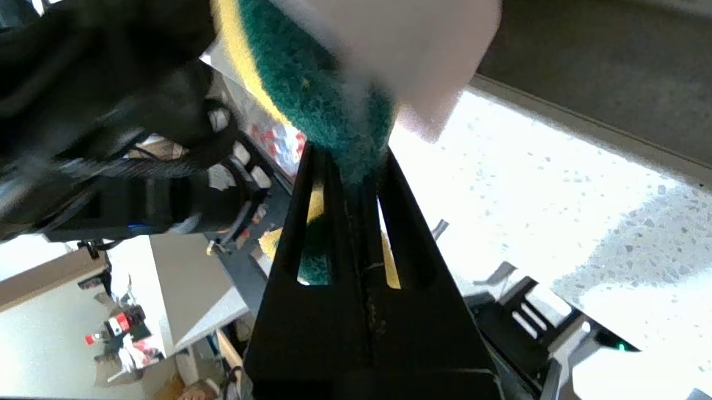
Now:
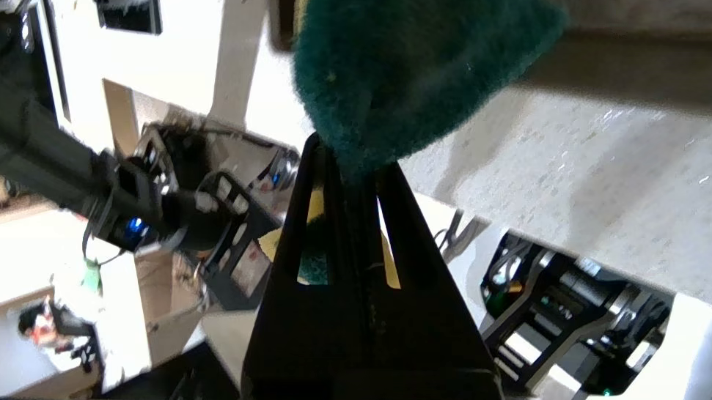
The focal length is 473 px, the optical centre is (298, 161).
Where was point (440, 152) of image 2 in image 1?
[579, 243]
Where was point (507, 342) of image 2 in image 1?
[529, 297]
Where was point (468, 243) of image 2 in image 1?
hidden
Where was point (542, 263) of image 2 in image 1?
hidden
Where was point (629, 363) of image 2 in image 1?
hidden
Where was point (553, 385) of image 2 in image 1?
hidden
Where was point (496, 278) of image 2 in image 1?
hidden
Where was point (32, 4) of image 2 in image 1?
out of view
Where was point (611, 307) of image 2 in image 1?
hidden
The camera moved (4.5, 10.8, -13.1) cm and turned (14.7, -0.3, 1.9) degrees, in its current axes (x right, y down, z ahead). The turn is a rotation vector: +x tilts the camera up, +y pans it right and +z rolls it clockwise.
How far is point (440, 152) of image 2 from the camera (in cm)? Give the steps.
Match in image 1: (579, 243)
Lens distortion: small
With the camera's turn undone = (579, 243) rotated by (-14.7, 0.3, -1.9) degrees = (610, 367)
Shift in y = 367 - 152 = 215 px
Pixels from centre = 367 - 161 = 206 px
Depth = (focal length · move down - pixels from centre · move ahead) / shift = (473 · 10.8 - 206 · (-13.1)) / 215 = (5108.4 - (-2698.6)) / 215 = 7807 / 215 = 36.3 cm
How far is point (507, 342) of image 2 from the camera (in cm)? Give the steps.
Match in image 1: (529, 297)
Lens distortion: small
With the camera's turn undone = (529, 297) rotated by (-14.7, 0.3, -1.9) degrees = (566, 434)
Shift in y = 434 - 342 = 92 px
Pixels from centre = 434 - 161 = 273 px
Depth = (focal length · move down - pixels from centre · move ahead) / shift = (473 · 10.8 - 273 · (-13.1)) / 92 = (5108.4 - (-3576.3)) / 92 = 8684.7 / 92 = 94.4 cm
